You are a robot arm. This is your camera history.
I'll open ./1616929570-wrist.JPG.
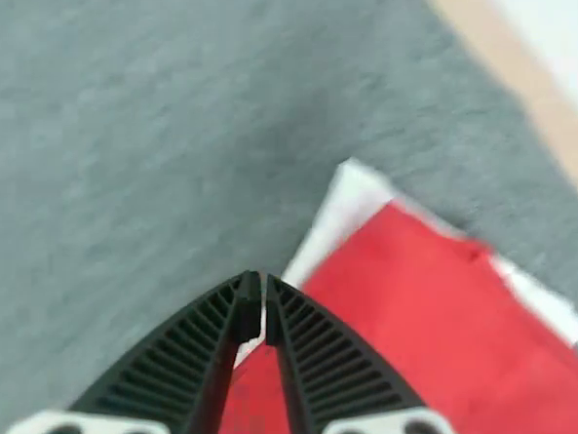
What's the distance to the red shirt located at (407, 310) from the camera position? 20.2 cm
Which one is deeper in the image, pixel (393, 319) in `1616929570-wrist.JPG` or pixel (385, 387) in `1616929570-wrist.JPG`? Pixel (393, 319) in `1616929570-wrist.JPG`
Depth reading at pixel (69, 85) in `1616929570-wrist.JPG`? 24.0 cm
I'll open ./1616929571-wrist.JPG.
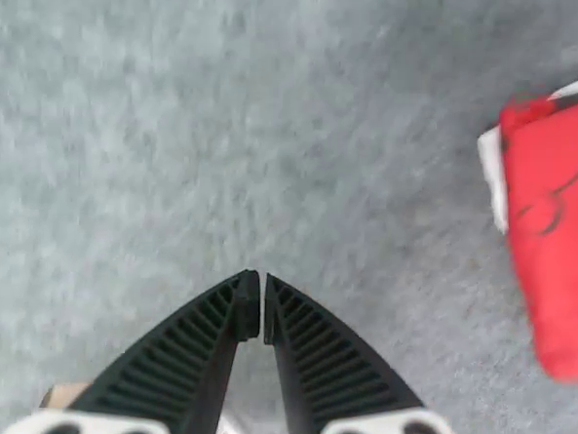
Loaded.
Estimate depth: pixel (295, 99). 21.0 cm
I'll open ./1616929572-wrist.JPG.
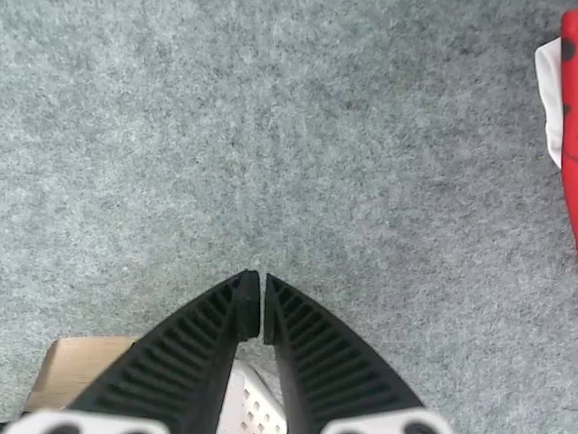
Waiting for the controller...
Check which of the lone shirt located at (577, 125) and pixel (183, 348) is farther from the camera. The lone shirt located at (577, 125)
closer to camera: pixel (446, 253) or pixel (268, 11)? Pixel (268, 11)
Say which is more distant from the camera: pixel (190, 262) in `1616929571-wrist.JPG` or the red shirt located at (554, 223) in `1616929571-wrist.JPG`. Pixel (190, 262) in `1616929571-wrist.JPG`
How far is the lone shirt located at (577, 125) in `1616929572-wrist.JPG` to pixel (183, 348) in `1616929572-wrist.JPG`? 17.4 cm
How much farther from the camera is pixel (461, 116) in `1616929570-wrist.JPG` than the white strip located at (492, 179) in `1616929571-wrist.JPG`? 4.8 cm
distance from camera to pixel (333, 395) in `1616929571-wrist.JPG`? 8.5 cm
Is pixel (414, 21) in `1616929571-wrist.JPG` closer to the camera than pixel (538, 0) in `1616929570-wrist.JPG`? Yes
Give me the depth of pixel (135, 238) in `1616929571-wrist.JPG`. 23.5 cm
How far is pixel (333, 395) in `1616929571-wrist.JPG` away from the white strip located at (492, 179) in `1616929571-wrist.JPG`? 17.4 cm
